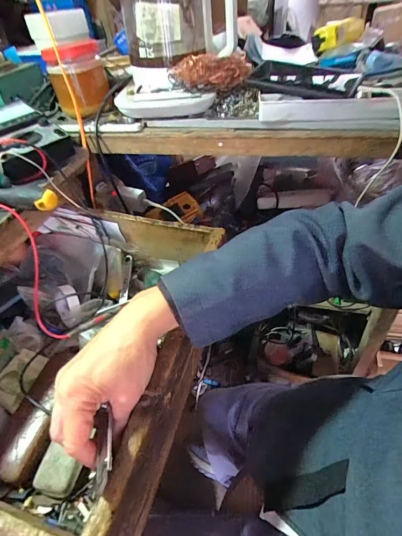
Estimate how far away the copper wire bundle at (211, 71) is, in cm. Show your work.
Endpoints: (168, 74), (252, 71)
True size ~ 13.2 cm
Size in the image = sqrt((252 - 168)**2 + (74 - 71)**2) = 84 px
Focal length ~ 320 px
Distance from the camera = focal length * true size / size in the image = 320 * 13.2 / 84 = 50.3 cm
